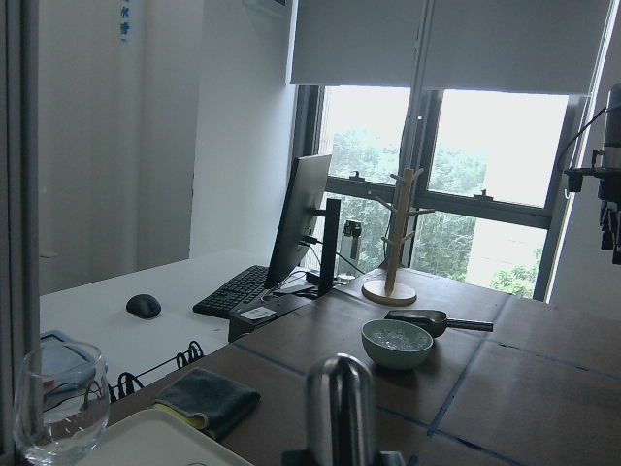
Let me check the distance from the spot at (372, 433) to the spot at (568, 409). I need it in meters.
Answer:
0.777 meters
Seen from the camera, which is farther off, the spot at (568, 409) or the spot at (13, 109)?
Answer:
the spot at (568, 409)
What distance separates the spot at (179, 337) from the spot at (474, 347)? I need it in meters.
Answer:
0.685 meters
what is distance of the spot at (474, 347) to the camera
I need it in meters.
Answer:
0.966 meters
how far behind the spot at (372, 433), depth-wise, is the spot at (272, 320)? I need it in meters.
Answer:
0.957 meters
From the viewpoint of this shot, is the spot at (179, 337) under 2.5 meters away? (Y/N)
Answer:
Y
